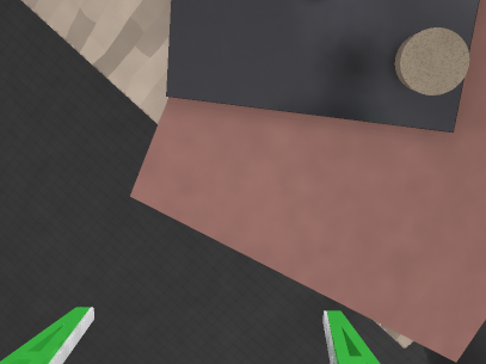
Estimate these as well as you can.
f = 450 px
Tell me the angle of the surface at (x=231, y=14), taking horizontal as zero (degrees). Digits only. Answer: 0
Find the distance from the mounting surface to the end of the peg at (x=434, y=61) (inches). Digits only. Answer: 1.2
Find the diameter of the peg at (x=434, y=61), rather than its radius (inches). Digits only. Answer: 1.4
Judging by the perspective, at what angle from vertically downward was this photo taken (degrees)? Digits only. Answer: 20
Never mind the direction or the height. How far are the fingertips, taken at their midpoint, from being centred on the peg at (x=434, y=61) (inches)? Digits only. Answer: 4.8
